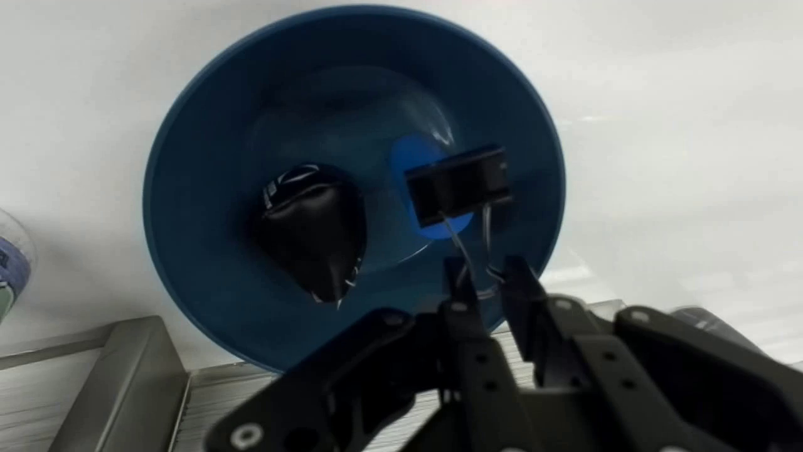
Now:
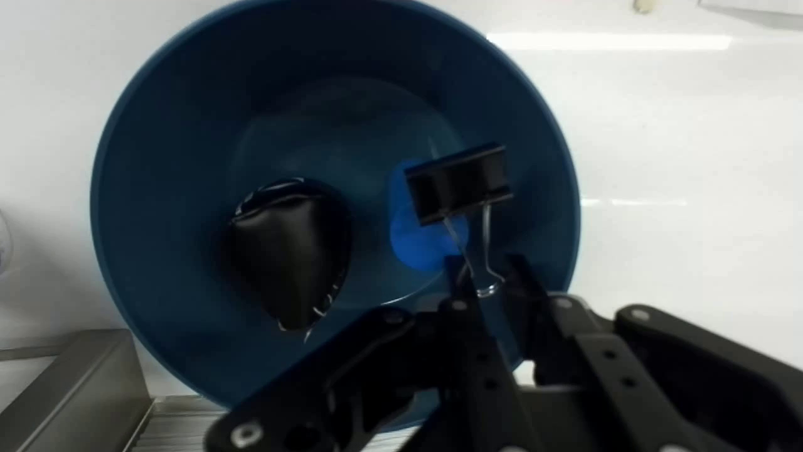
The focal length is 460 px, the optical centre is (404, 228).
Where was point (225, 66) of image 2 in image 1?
[245, 77]
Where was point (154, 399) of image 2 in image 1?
[190, 373]
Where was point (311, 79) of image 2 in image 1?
[313, 72]
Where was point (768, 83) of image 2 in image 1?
[713, 38]
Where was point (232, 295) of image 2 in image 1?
[262, 277]
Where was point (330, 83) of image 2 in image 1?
[331, 74]
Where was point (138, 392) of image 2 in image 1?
[176, 369]
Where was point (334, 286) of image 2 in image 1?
[358, 259]
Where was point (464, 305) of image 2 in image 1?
on the gripper
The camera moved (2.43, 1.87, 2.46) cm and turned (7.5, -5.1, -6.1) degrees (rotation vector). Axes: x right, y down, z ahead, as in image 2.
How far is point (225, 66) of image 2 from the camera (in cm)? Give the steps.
In image 1: (245, 77)
Lens distortion: small
Corrected for the turn = (245, 77) rotated by (-7.5, 5.1, 6.1) degrees = (307, 131)
Disparity in x = 307 - 225 = 82 px
Pixels from centre = 307 - 404 = -97 px
Depth = (focal length * move right - pixels from centre * move ahead) / disparity = (460 * 2.43 - (-97) * 2.46) / 82 = (1117.8 - (-238.62)) / 82 = 1356.42 / 82 = 16.5 cm
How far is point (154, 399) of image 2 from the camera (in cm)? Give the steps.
In image 1: (190, 373)
Lens distortion: small
Corrected for the turn = (190, 373) rotated by (-7.5, 5.1, 6.1) degrees = (212, 413)
Disparity in x = 212 - 154 = 58 px
Pixels from centre = 212 - 404 = -192 px
Depth = (focal length * move right - pixels from centre * move ahead) / disparity = (460 * 2.43 - (-192) * 2.46) / 58 = (1117.8 - (-472.32)) / 58 = 1590.12 / 58 = 27.4 cm
